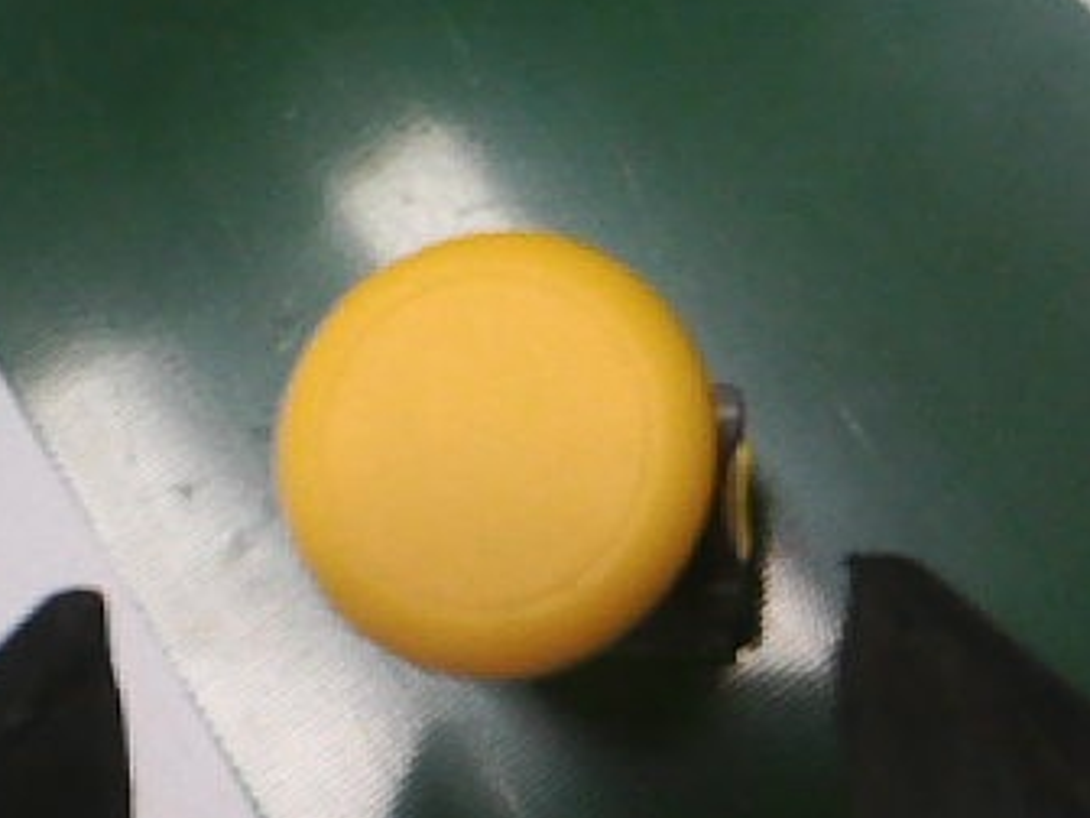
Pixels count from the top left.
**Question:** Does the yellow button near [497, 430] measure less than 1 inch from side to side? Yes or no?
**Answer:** no

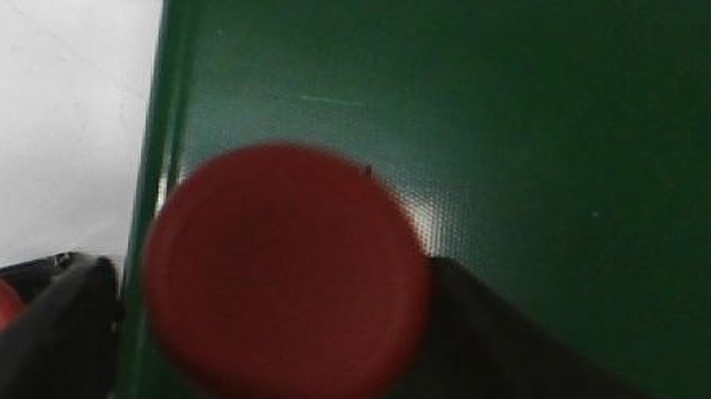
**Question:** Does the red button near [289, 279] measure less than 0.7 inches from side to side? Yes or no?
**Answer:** no

